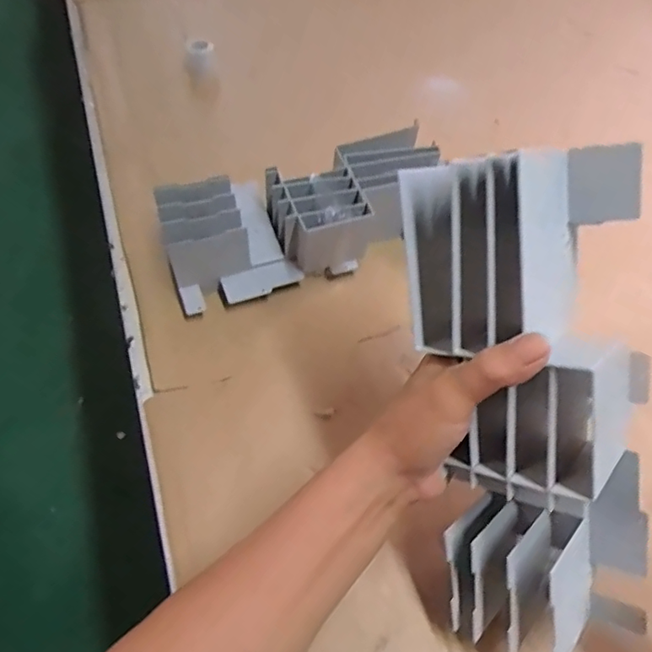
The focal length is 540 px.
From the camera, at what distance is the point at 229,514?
450 millimetres

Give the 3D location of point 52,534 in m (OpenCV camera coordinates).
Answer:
(-0.623, 0.475, 1.211)

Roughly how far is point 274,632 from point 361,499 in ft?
0.314

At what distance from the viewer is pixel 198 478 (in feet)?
1.538

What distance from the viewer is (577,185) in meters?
0.319

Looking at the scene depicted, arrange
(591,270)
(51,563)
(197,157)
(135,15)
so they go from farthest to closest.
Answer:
(51,563) → (135,15) → (197,157) → (591,270)

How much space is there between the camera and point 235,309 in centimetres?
58.5

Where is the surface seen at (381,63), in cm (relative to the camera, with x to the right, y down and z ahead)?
(9.4, -44.3, 91.4)

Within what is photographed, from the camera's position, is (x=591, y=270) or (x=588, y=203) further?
(x=591, y=270)

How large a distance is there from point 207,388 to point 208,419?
0.035 m

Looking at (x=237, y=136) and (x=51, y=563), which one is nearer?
(x=237, y=136)

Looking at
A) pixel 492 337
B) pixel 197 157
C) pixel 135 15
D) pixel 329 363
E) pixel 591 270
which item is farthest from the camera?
pixel 135 15

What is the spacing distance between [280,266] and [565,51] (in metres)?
0.721

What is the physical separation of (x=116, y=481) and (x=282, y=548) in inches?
42.73

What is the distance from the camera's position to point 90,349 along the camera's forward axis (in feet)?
4.365

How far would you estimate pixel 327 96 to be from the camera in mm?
874

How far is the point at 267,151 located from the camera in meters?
0.819

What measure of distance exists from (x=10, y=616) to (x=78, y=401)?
471 millimetres

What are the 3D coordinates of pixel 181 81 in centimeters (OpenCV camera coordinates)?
(-23.5, -39.8, 87.8)

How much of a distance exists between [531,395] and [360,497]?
12.1 cm

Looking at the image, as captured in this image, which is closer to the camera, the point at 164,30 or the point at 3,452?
the point at 164,30

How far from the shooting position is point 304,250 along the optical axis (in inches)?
22.58

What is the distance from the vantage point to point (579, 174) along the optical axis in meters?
0.317
